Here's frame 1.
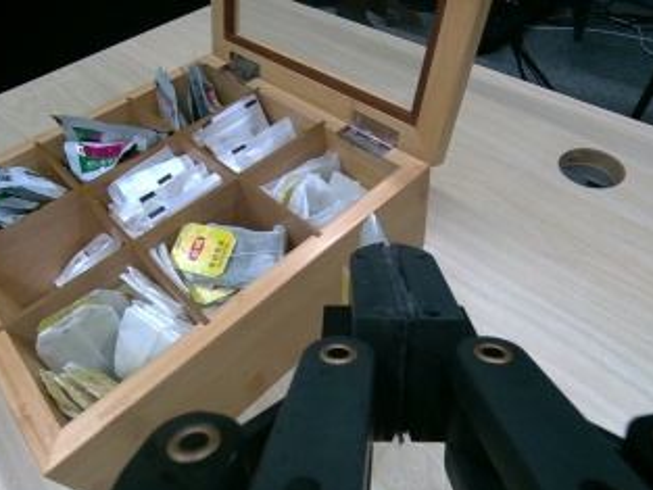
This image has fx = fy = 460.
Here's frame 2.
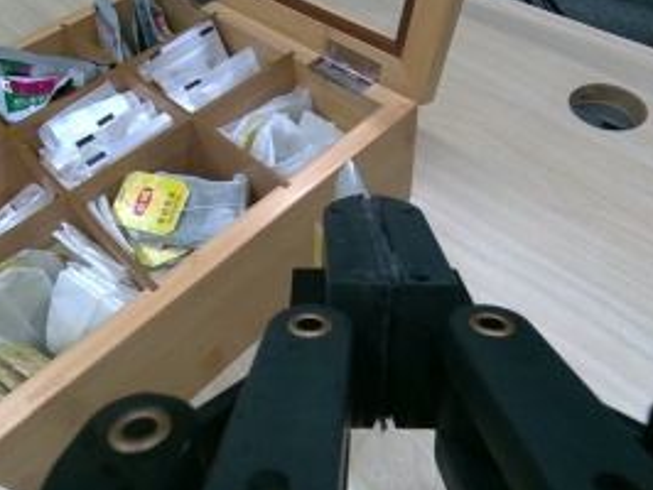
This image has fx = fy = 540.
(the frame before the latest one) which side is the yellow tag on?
Left
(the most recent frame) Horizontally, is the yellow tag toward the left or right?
Left
